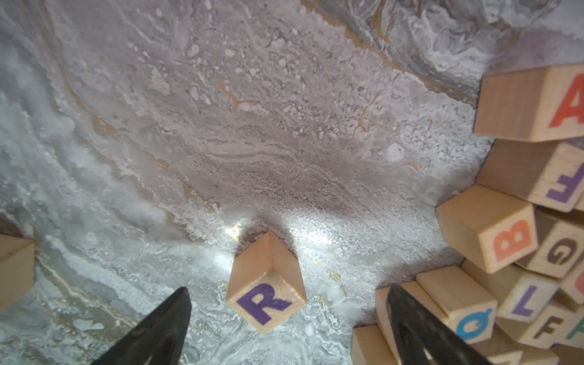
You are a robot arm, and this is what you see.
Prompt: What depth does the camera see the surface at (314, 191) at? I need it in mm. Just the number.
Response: 118

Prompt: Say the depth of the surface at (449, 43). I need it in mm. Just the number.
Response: 104

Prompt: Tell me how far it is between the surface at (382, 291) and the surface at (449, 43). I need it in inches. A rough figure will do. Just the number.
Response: 6

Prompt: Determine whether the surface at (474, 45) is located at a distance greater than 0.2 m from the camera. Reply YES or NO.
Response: NO

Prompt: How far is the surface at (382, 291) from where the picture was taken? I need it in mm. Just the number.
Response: 141

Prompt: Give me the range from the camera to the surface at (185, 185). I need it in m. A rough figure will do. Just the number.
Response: 0.11

